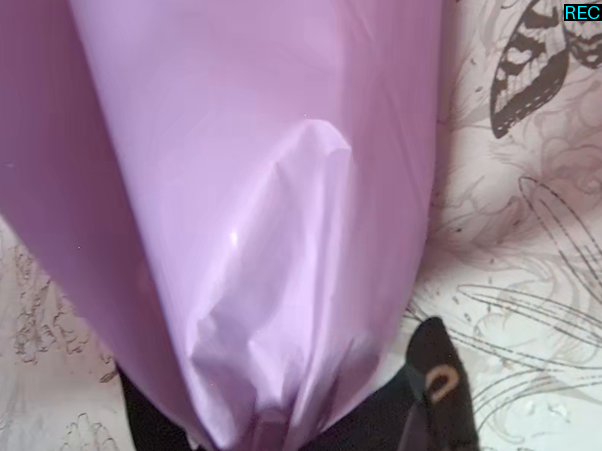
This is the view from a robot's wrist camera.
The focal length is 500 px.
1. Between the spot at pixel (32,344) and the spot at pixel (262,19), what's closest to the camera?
The spot at pixel (262,19).
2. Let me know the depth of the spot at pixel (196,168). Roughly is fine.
6 inches.
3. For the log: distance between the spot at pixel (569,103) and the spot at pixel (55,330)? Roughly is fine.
16 inches.
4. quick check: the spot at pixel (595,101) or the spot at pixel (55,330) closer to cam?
The spot at pixel (595,101).
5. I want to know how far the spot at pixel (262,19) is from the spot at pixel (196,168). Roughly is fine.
2 inches.
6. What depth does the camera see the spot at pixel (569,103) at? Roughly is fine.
5 inches.
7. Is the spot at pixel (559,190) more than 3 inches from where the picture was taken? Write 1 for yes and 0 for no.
1
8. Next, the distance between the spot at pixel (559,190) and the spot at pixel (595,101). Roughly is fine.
1 inch.
